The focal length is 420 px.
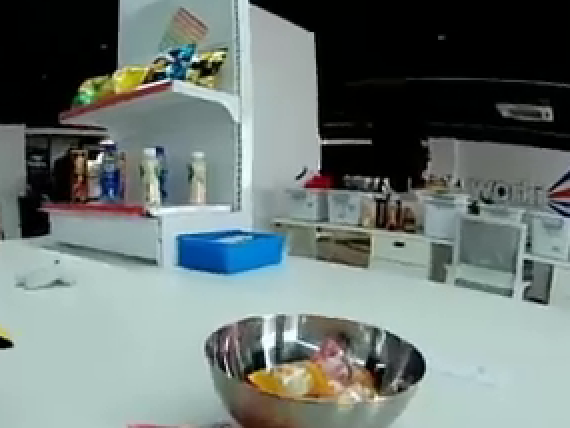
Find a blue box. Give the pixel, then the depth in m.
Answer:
(231,251), 1.083 m

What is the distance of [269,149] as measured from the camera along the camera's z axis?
332.8 cm

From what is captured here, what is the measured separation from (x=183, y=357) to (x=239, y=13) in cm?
124.0

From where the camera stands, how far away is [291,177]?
3.563 metres

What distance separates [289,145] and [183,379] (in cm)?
319.8

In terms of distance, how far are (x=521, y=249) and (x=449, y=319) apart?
160.3 centimetres

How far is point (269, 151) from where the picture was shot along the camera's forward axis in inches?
131.12

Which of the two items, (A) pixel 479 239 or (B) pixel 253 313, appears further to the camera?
(A) pixel 479 239

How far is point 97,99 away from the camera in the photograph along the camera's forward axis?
1.380 m

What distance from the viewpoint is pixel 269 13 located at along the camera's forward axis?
11.144ft

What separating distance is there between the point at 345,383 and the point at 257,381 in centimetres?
8.2

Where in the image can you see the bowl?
(315, 379)

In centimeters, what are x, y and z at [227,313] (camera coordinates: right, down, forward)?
(-10.3, 17.9, 74.4)

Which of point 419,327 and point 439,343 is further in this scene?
point 419,327

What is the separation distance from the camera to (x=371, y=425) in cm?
28.4

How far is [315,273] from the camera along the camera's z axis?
1167 mm

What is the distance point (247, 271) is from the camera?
1.140 metres

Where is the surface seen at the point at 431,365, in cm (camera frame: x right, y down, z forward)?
(22.0, 20.2, 55.8)

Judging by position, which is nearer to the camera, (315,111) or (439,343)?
(439,343)
